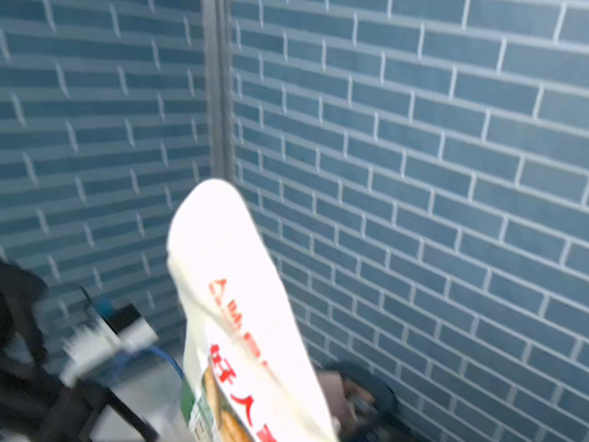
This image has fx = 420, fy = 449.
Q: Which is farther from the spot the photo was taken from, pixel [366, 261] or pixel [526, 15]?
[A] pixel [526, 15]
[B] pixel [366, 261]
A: B
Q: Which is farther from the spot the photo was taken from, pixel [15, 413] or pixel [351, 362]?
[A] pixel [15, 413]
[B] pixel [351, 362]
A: B
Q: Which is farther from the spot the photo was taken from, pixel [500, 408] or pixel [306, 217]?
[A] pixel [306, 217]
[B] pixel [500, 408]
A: A
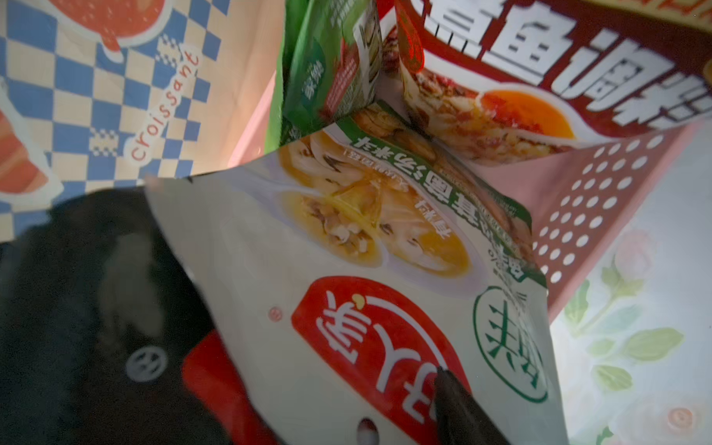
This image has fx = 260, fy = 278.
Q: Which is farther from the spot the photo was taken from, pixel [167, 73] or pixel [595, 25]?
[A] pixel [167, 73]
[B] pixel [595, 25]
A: A
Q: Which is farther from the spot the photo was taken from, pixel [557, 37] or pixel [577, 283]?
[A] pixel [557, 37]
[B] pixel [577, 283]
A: B
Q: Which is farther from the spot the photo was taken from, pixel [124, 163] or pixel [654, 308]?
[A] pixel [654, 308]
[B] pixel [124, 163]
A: A
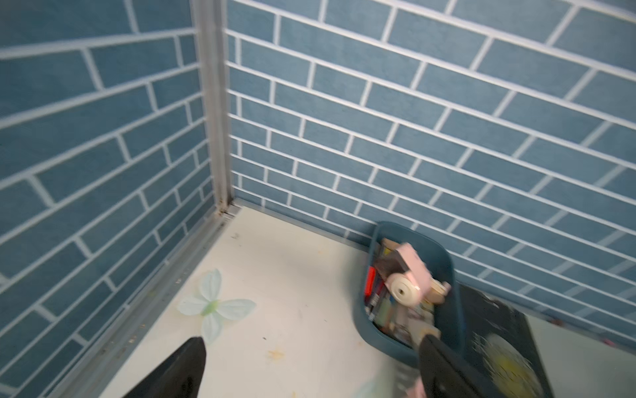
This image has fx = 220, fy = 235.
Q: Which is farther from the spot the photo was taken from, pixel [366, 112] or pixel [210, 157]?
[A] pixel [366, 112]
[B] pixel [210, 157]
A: B
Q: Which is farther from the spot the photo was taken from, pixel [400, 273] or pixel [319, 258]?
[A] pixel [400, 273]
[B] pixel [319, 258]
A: B
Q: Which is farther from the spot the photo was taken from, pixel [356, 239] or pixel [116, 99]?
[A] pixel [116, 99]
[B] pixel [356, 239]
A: B
